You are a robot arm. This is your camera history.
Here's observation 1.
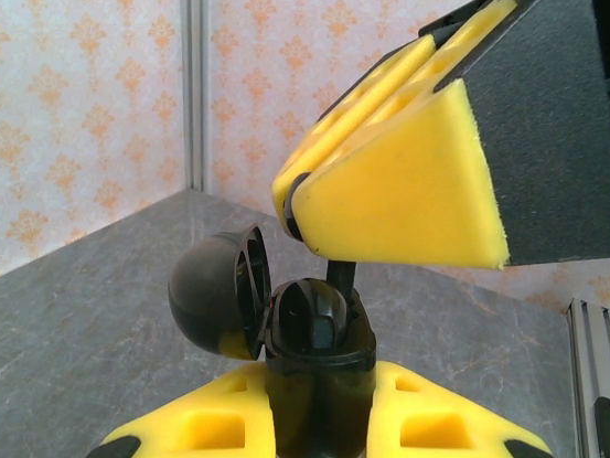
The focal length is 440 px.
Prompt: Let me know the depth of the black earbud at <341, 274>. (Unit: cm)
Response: 9.3

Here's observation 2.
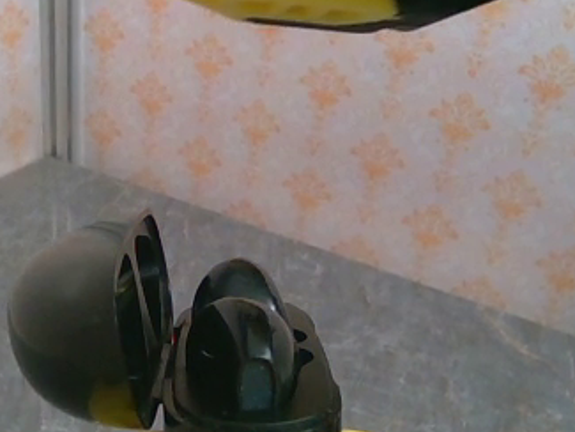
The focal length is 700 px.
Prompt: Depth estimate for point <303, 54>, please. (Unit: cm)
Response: 73.5

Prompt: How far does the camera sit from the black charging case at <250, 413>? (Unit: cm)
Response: 7.0

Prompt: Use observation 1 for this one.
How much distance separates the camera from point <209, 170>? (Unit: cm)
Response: 90.3

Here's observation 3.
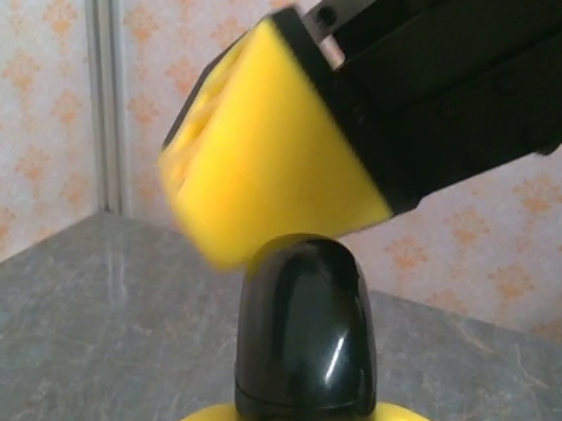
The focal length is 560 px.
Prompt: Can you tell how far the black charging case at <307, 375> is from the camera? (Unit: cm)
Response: 6.9

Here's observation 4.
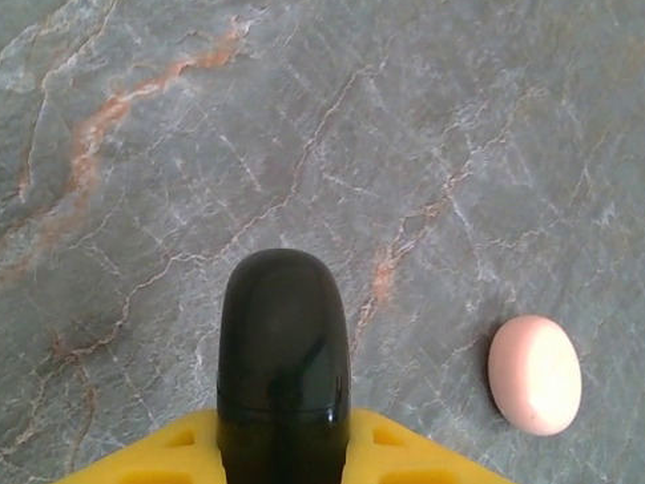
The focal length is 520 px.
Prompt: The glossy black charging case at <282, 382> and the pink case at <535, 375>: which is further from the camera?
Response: pink case

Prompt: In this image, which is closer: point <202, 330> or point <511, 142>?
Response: point <202, 330>

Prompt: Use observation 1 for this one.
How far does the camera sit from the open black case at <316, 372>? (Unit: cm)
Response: 7.4

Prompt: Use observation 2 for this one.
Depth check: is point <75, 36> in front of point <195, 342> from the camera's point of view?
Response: no

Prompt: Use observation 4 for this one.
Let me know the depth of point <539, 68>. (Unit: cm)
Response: 32.2

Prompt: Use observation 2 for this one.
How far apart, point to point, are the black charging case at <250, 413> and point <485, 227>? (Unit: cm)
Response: 69.1

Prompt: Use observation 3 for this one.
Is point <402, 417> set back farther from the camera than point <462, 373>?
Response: no

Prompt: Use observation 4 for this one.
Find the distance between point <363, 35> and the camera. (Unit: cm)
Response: 22.5

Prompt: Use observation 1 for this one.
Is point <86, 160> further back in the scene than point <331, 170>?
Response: yes

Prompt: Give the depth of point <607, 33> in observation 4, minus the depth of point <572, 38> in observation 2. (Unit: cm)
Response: -22.6

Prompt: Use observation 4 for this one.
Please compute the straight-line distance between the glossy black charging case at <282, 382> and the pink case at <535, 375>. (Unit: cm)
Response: 17.3

